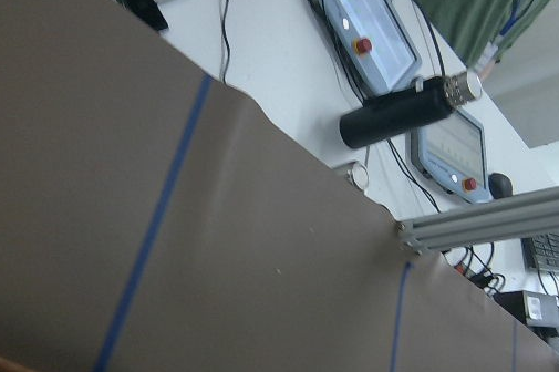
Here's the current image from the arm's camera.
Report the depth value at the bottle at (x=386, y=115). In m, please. 0.825 metres
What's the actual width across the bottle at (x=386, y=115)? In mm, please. 61 millimetres
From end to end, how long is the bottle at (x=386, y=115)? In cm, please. 22.9 centimetres
